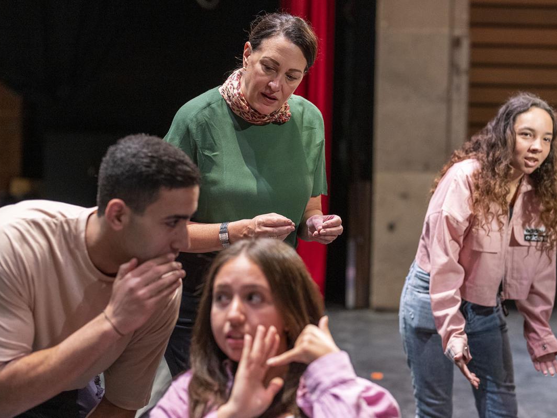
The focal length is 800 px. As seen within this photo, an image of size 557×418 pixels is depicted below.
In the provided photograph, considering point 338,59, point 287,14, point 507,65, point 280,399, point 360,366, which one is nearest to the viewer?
point 280,399

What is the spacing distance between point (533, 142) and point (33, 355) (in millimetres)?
1629

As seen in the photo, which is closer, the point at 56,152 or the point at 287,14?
the point at 287,14

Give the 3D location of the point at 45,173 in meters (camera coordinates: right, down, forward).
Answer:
(-1.89, -0.29, 6.54)

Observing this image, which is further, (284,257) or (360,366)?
(360,366)

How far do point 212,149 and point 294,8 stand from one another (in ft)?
11.0

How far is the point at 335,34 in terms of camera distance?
20.9ft

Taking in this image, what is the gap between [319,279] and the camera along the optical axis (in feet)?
18.8

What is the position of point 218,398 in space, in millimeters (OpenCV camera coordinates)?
(-122, 390, 1645)

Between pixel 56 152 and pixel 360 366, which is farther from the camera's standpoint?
pixel 56 152

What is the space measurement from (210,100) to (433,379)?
111 cm

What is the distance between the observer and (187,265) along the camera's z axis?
2352mm

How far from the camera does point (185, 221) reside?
1.74 metres

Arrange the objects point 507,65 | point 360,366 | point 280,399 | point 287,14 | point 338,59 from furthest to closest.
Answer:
1. point 507,65
2. point 338,59
3. point 360,366
4. point 287,14
5. point 280,399

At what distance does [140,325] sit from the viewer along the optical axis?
1.72 metres

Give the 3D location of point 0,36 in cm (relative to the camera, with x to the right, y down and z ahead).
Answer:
(-211, -131, 617)

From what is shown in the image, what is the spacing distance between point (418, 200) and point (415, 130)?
55cm

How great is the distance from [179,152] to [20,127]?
521 centimetres

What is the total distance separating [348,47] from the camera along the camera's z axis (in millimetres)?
6311

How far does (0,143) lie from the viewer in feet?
21.9

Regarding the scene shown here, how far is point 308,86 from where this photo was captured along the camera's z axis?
18.8 ft

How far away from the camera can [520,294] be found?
257 centimetres

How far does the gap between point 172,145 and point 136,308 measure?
1.23ft
